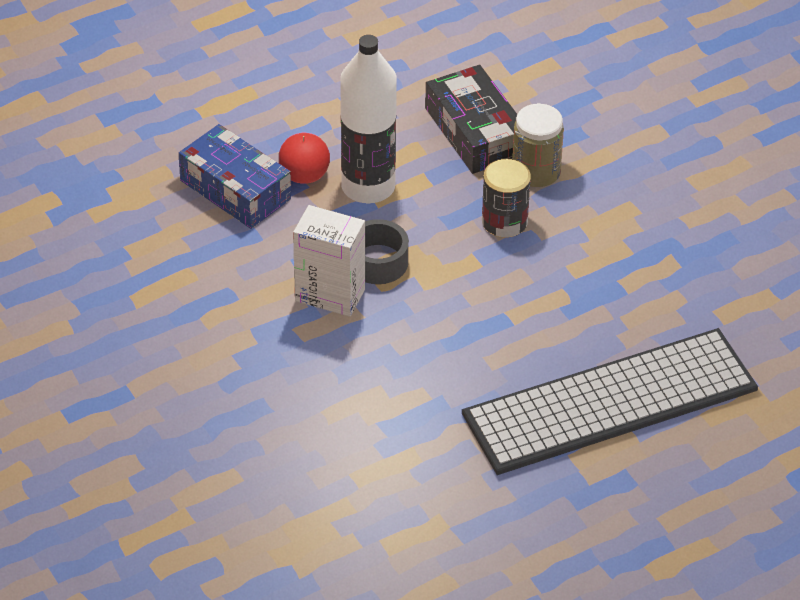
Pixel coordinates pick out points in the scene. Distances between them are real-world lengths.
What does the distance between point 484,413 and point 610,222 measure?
0.47 meters

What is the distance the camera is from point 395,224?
4325mm

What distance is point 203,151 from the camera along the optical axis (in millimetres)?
4409

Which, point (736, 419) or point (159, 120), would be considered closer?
point (736, 419)

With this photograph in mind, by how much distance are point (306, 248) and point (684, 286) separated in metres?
0.61

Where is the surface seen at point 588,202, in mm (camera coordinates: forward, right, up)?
(4430, 305, 158)

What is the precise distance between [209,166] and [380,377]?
0.48m

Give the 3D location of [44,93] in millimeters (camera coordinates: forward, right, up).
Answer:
(4594, -596, 346)

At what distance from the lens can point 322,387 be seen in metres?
4.16

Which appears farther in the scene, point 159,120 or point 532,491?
point 159,120

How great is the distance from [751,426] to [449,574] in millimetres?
536

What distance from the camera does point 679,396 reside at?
413.2 centimetres

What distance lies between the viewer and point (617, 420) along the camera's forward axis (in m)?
4.09

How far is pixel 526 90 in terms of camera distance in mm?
4610

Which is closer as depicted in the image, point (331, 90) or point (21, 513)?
point (21, 513)

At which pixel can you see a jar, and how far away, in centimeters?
(539,143), 437.5 centimeters

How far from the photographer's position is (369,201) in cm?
442.1

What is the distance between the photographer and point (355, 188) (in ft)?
14.46
